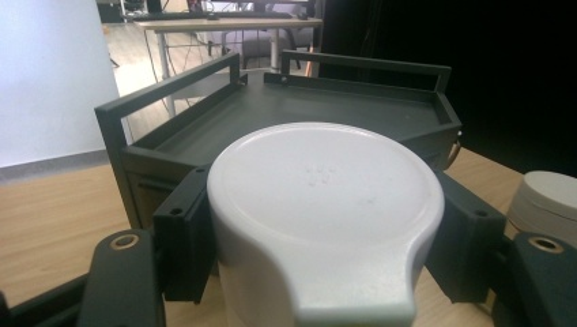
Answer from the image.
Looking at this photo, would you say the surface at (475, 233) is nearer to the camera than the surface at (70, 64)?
yes
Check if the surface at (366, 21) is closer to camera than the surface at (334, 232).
no
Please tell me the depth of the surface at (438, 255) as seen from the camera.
~7.9 cm
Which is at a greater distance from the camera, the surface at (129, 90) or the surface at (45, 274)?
the surface at (129, 90)
